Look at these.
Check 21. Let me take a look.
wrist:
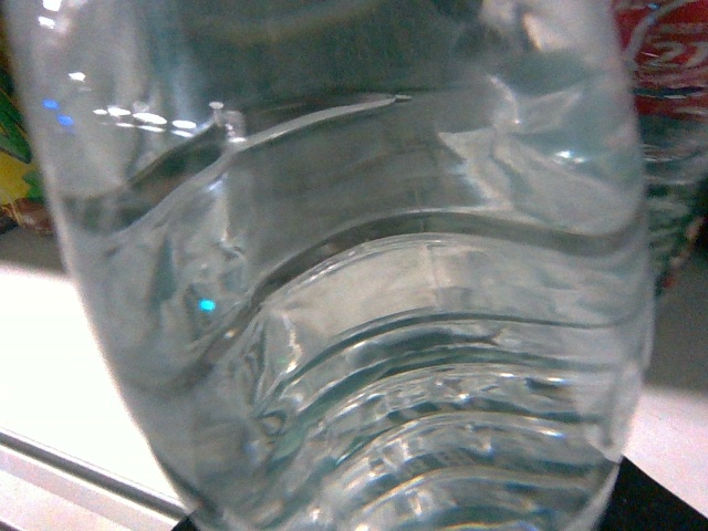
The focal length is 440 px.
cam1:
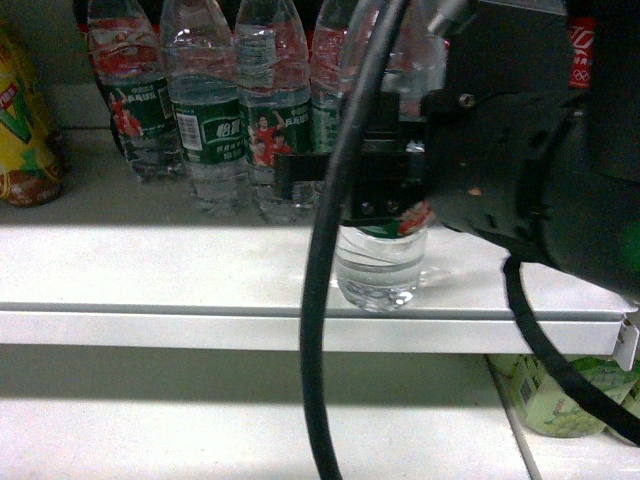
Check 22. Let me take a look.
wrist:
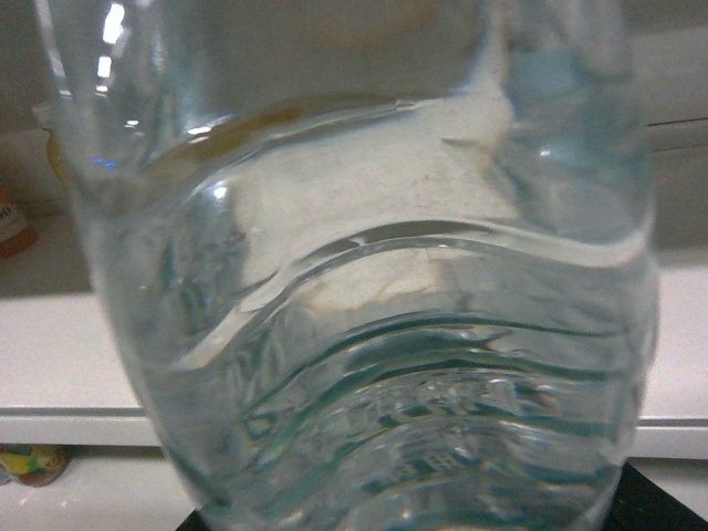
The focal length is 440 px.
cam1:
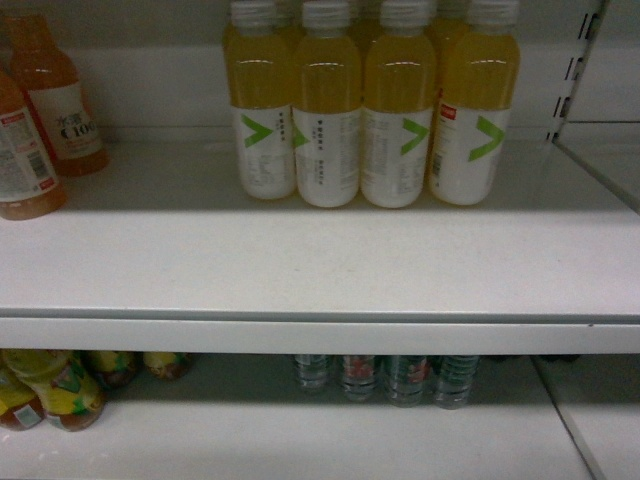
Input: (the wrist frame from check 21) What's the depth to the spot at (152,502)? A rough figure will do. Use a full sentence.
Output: From the lens, the spot at (152,502) is about 0.21 meters away.
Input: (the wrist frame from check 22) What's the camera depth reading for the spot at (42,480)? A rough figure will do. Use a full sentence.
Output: Along the camera's viewing axis, the spot at (42,480) is 0.62 meters out.
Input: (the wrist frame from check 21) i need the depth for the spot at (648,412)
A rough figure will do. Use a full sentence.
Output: Looking through the camera, the spot at (648,412) is about 0.19 meters away.
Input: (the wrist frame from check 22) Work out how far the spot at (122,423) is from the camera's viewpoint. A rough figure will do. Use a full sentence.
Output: The distance from the camera to the spot at (122,423) comes out to 0.33 meters.
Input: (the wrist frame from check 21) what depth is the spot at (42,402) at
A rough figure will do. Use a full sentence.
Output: The spot at (42,402) appears at a camera distance of 0.26 meters.
